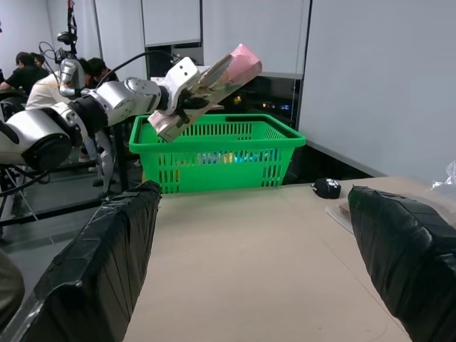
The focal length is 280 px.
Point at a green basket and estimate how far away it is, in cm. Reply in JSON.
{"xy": [204, 151], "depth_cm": 59.7}
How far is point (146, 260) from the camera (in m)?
0.085
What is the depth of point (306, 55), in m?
1.182
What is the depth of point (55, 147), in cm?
36.0
